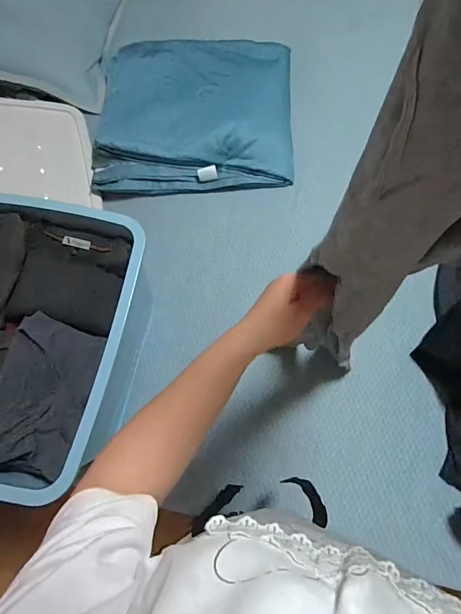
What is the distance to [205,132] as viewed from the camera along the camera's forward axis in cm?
101.8

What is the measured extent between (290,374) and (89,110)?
3.216ft

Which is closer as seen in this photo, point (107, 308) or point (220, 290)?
point (107, 308)

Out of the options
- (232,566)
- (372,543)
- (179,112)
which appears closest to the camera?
(232,566)

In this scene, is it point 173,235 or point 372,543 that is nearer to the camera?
point 372,543

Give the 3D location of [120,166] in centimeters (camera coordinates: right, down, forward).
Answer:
(-30.5, -39.1, 102.8)

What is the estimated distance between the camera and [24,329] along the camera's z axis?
0.686 m

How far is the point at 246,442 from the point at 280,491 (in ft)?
0.406

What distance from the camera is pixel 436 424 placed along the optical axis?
0.887m

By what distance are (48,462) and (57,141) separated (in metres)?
0.873

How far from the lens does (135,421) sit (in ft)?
1.232

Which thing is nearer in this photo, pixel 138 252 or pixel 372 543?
pixel 138 252

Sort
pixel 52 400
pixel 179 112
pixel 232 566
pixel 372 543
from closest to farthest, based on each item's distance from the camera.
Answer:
pixel 232 566 < pixel 52 400 < pixel 372 543 < pixel 179 112

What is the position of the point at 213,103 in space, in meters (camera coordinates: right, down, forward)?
(-0.049, -0.565, 1.029)

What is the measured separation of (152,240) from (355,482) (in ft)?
2.535

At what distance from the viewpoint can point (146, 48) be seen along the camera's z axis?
43.86 inches

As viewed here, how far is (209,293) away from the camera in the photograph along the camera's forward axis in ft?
3.417

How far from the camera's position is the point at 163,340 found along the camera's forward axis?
0.992 metres

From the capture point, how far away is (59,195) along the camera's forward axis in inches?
40.48

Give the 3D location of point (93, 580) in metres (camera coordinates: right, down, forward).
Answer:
(-0.085, 0.168, 0.240)

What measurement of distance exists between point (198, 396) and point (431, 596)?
226 mm

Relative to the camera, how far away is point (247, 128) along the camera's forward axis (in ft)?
3.319

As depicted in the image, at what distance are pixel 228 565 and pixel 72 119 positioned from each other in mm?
1223
